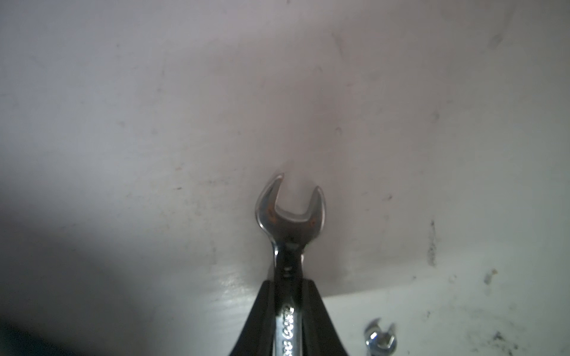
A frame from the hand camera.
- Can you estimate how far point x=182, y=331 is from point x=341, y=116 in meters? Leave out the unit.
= 0.122
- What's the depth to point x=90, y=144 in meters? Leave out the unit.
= 0.080
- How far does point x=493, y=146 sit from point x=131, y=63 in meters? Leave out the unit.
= 0.149
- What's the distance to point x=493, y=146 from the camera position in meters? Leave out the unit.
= 0.084
